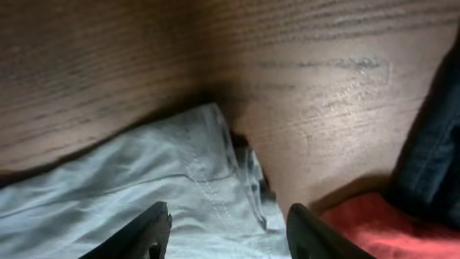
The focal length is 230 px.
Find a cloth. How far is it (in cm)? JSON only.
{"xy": [171, 162], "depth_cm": 11.7}
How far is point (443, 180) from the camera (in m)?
0.12
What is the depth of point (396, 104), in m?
0.11
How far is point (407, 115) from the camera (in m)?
0.11
